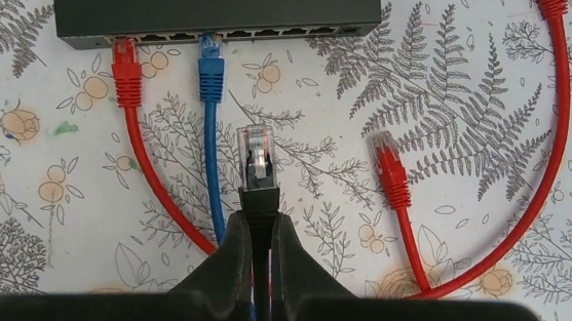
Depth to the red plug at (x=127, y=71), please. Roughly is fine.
Maybe 20 centimeters.

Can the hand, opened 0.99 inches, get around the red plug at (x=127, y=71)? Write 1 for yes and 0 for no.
1

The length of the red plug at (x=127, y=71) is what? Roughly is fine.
I'd put the red plug at (x=127, y=71) at 3 centimeters.

